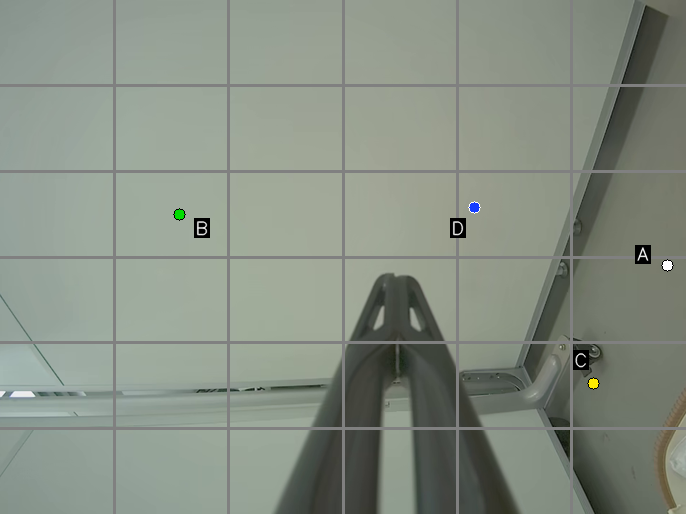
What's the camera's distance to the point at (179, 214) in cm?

65.1

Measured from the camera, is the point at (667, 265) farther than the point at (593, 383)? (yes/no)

no

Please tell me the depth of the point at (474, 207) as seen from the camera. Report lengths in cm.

63.6

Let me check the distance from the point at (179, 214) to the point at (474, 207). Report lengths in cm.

53.3

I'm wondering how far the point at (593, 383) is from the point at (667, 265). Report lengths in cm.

31.4

